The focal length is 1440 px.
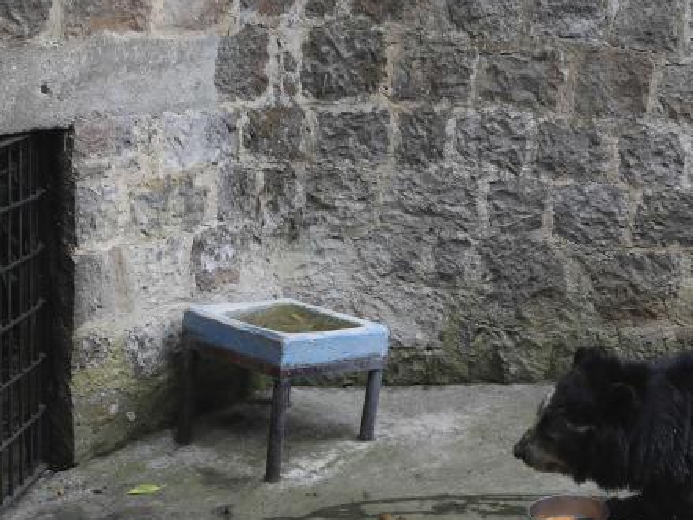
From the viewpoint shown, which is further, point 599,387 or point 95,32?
point 95,32

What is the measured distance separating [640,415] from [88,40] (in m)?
2.51

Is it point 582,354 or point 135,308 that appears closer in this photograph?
point 582,354

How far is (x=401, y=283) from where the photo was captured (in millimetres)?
6675

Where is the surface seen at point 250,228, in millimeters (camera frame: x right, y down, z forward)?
(-433, -142, 6491)

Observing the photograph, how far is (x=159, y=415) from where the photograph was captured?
20.3 feet

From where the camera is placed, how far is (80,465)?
19.2ft

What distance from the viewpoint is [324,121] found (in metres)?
6.51

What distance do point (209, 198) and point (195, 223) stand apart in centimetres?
14

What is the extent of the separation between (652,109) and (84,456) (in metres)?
2.88

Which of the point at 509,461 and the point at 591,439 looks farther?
the point at 509,461

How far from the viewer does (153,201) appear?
5.95 metres

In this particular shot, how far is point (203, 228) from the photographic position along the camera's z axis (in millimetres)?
6241

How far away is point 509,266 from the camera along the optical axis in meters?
6.60

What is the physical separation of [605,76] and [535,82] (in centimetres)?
31

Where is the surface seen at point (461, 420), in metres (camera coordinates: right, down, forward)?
(0.50, 0.70, 6.35)

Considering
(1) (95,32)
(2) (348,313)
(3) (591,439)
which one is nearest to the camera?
(3) (591,439)

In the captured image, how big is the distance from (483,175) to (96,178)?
1.82 metres

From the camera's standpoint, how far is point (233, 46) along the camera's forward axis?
6215mm

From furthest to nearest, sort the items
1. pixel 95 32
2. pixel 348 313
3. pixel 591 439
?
1. pixel 348 313
2. pixel 95 32
3. pixel 591 439

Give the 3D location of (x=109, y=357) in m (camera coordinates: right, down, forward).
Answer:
(-0.97, 0.40, 5.88)

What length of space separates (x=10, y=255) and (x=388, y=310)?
202cm

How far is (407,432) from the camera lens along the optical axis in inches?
244
